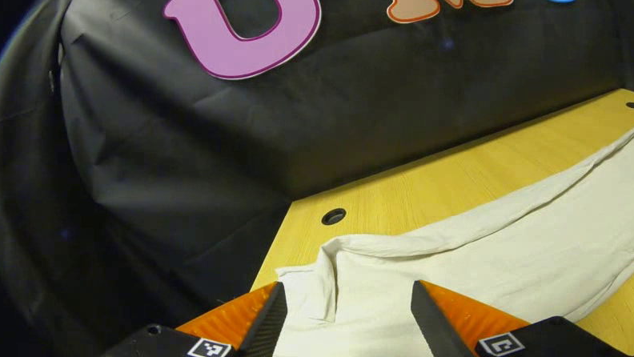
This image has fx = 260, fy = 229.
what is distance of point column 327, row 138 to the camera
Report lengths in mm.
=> 498 millimeters
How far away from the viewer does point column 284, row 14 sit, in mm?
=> 358 millimeters
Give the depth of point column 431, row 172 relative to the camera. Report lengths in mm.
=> 473 millimeters
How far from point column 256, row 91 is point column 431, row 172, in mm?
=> 384 millimeters
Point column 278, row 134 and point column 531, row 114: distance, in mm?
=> 578 millimeters
